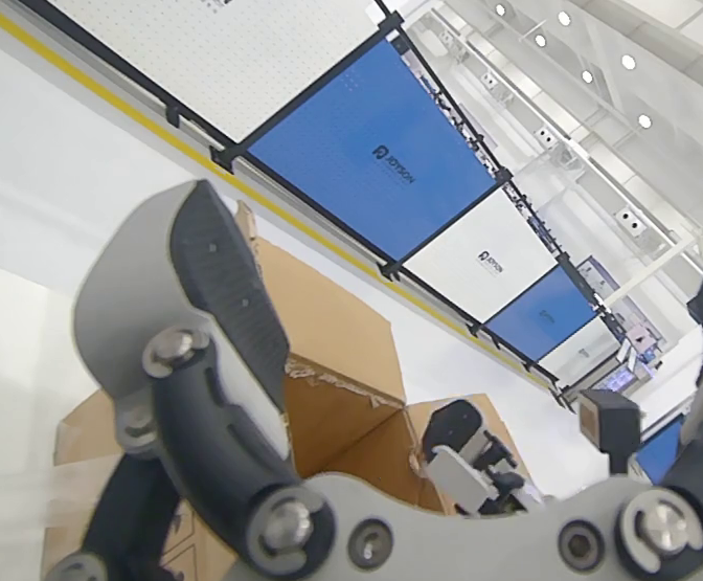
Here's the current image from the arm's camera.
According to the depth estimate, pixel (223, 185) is 259 cm from the camera.
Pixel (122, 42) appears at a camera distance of 220 cm.
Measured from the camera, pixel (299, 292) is 58 cm away.
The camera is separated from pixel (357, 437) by 66 cm.
